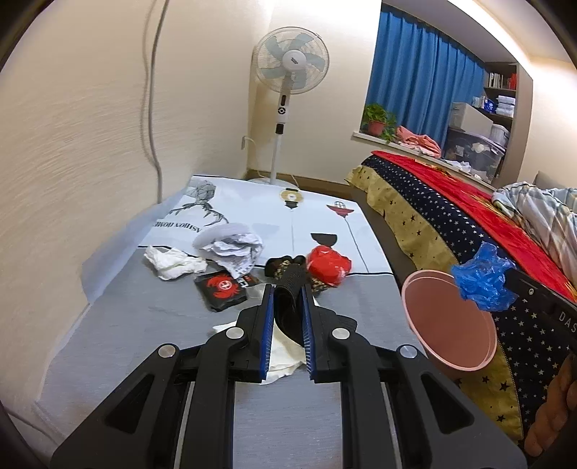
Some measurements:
Input: Tell me the distance between the camera and the red crab emblem at <221, 290>. (Unit: mm) Digits only.
Output: 289
Input: How far back from the lens is the pink bin at <450, 324> (mm)? Digits only.
Output: 395
Input: The bench at <126, 324> is how far from the camera (mm)? Digits only.
Output: 206
